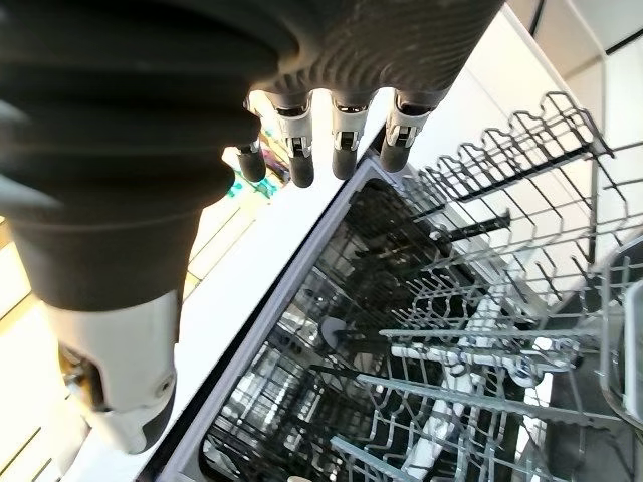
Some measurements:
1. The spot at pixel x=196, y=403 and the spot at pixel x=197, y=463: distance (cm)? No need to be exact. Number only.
6
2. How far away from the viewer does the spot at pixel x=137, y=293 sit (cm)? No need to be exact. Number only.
7
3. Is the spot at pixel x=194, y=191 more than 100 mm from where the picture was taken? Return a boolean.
false
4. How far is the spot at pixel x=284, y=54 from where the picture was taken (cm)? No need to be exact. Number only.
6
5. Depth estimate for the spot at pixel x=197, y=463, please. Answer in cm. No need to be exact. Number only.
32
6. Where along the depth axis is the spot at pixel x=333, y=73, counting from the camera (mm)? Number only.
85
